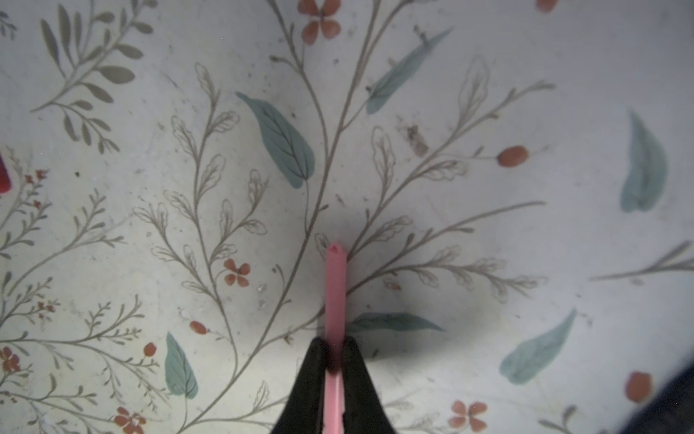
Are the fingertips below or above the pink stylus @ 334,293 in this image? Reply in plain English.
In the image, the fingertips are below the pink stylus @ 334,293.

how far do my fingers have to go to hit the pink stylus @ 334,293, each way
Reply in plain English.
You'd move 1 mm left, 24 mm up and 4 mm forward.

